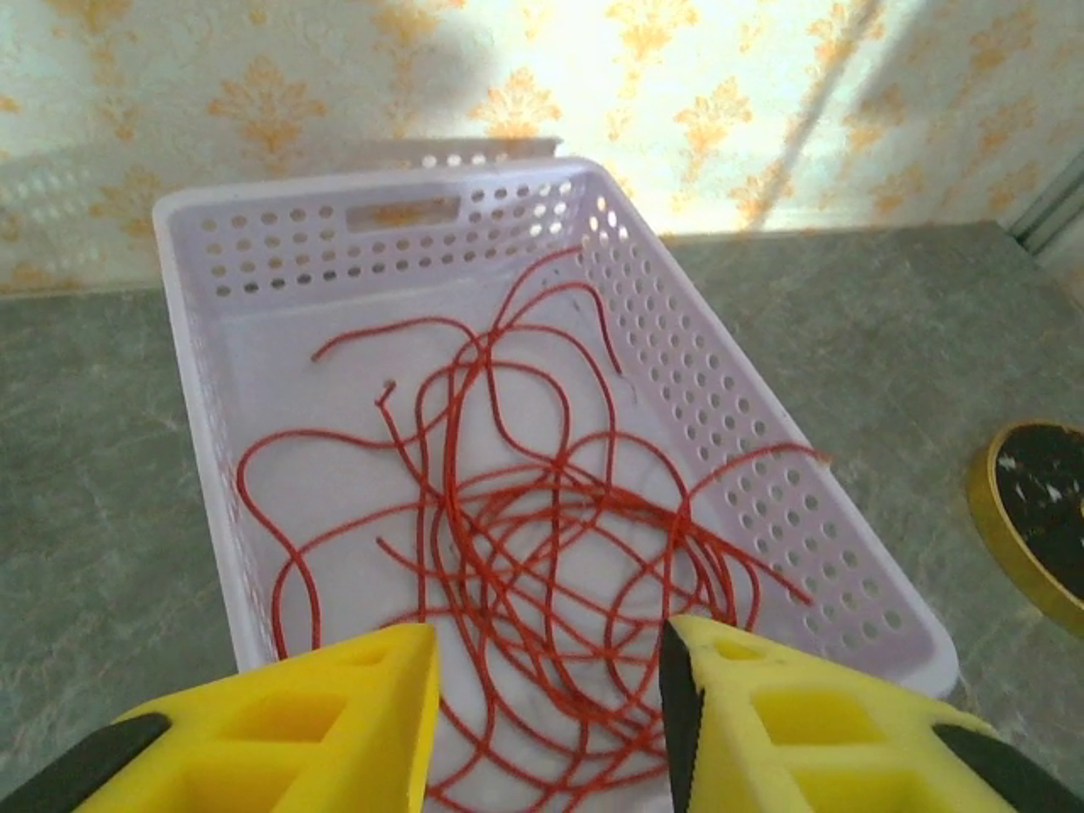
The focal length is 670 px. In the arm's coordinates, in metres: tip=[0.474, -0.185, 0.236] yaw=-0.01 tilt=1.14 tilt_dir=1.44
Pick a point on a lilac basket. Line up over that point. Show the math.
Lilac basket: pixel (720, 398)
Spot straight below the gripper: below the picture
Offset right in the picture ≈ 0.133 m
Offset up in the picture ≈ 0.191 m
Picture right, in the arm's axes = (cos(yaw), sin(yaw)) = (cos(-0.01), sin(-0.01)) = (1.000, -0.010)
Picture up, in the arm's axes = (-sin(yaw), cos(yaw)) = (0.010, 1.000)
Move = offset right · picture right + offset up · picture up = 0.133 · (1.000, -0.010) + 0.191 · (0.010, 1.000) = (0.135, 0.190) m
Goal = tip + move = (0.474, -0.185) + (0.135, 0.190) = (0.609, 0.005) m
Length of the move = √(0.135² + 0.190²) = 0.233 m
Already lined up (within 0.02 m)? 0.233 ≥ 0.02, so no
